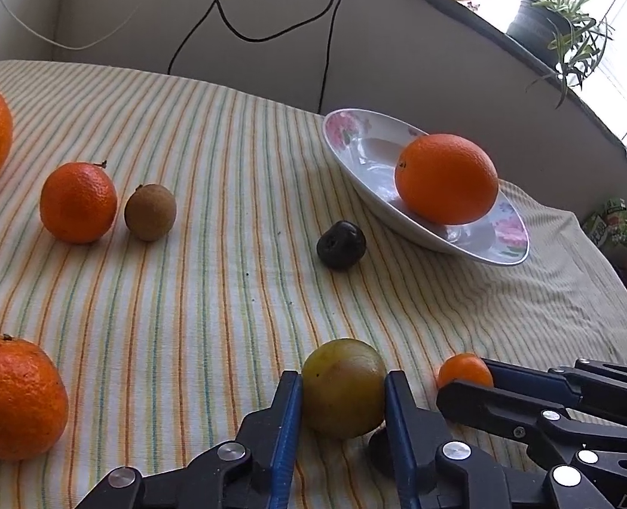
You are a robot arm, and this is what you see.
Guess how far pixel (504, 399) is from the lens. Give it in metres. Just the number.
0.121
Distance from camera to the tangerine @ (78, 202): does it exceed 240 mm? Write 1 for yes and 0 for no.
0
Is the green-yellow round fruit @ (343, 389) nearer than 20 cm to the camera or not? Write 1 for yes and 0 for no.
1
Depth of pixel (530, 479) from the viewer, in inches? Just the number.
2.4
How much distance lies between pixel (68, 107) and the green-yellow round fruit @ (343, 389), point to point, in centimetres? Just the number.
26.1
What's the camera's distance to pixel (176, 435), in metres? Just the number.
0.102
